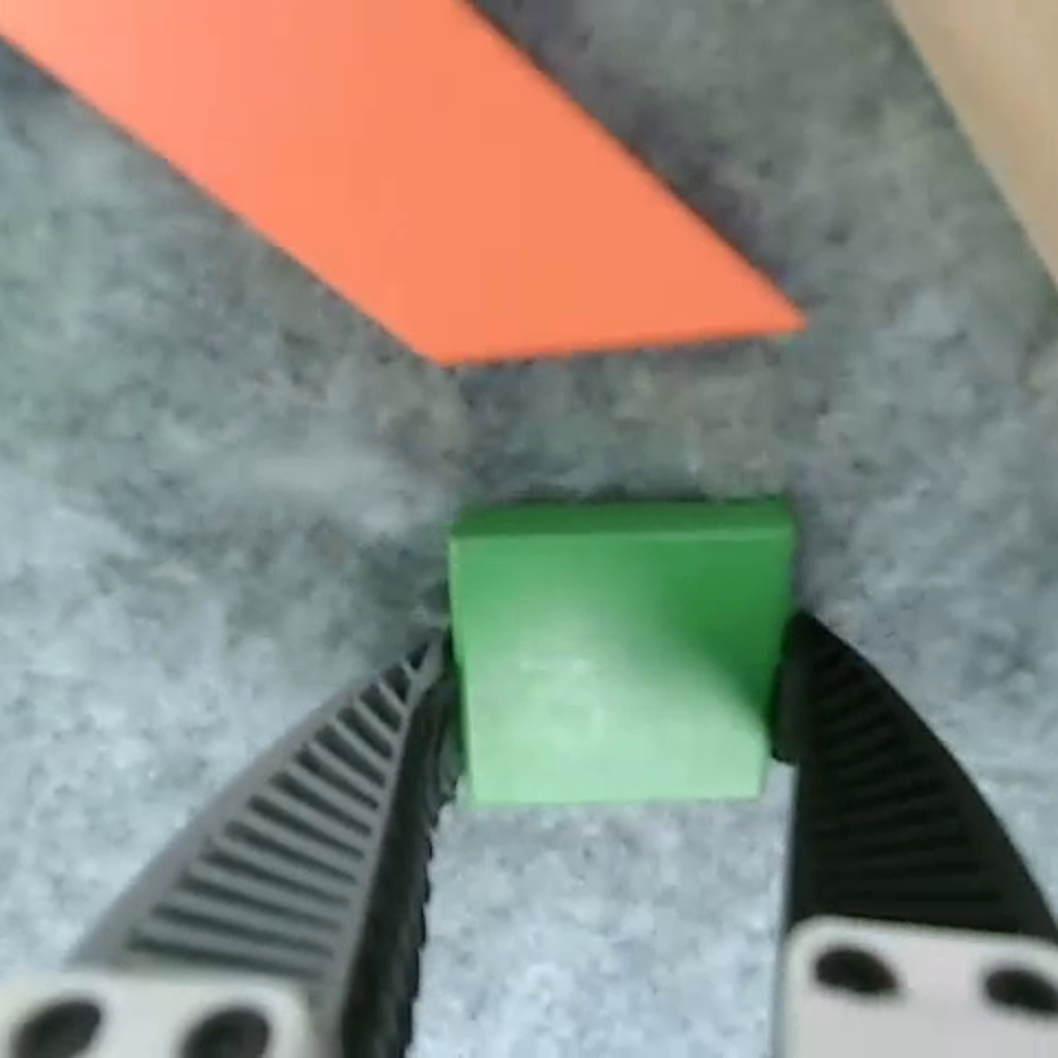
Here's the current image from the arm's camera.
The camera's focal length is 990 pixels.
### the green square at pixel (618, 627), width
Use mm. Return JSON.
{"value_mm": 36}

